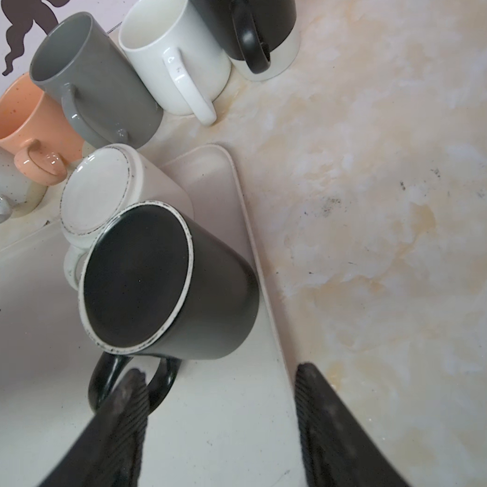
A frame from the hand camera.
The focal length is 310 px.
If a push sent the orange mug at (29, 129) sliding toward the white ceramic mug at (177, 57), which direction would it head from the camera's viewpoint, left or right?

Right.

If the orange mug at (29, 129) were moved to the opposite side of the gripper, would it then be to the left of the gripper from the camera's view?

No.

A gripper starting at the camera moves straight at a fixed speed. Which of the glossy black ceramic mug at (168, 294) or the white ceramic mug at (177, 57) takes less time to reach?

The glossy black ceramic mug.

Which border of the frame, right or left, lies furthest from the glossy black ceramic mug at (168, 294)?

Right.

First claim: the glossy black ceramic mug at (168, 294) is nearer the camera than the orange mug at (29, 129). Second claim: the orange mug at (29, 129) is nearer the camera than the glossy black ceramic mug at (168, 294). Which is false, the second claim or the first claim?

The second claim.

